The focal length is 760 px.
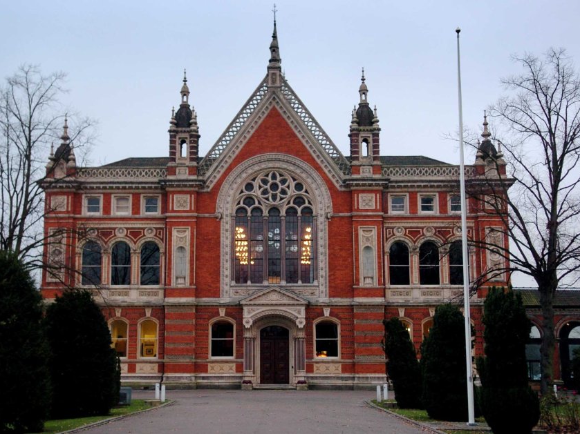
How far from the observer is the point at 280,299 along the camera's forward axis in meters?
47.4

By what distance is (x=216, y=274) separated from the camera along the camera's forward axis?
48664 millimetres

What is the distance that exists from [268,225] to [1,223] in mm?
19511

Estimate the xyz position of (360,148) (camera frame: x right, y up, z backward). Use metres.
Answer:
(4.64, 4.55, -50.23)

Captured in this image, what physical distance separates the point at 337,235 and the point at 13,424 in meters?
29.9

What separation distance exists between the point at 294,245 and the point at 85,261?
13792 millimetres

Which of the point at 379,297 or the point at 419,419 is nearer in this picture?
the point at 419,419

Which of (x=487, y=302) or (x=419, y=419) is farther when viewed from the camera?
(x=419, y=419)

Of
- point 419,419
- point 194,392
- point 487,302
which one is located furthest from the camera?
point 194,392

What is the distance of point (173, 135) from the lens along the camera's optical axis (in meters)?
50.3

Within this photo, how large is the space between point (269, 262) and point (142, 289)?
27.4ft

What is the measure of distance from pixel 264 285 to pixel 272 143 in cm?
931

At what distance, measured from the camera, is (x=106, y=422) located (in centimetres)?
2572

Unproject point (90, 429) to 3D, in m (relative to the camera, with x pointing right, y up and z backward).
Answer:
(-6.23, -6.64, -23.60)

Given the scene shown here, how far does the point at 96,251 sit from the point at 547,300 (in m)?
28.0

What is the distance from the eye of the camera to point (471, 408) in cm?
2467

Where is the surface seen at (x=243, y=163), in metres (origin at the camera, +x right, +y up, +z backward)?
(-3.03, 3.53, -49.73)

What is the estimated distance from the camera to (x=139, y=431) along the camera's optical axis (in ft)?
75.8

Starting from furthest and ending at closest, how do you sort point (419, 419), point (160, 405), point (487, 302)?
point (160, 405), point (419, 419), point (487, 302)

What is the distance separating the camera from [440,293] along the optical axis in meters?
48.9

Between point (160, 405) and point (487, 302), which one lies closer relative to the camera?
point (487, 302)

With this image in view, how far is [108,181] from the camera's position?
49.7m

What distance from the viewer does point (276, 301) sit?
47.4 meters
